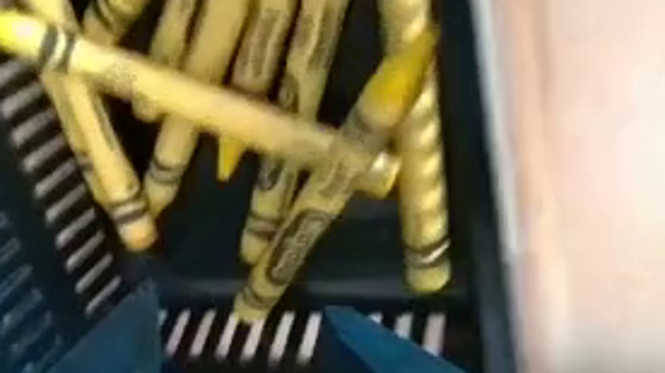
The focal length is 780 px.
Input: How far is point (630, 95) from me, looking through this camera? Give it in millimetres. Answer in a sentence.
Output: Seen from the camera, point (630, 95) lies at a depth of 156mm.
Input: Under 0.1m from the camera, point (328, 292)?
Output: nope
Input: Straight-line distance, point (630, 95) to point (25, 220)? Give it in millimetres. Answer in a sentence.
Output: The direct distance between point (630, 95) and point (25, 220) works out to 125mm.
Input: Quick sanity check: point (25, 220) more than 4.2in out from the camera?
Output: yep
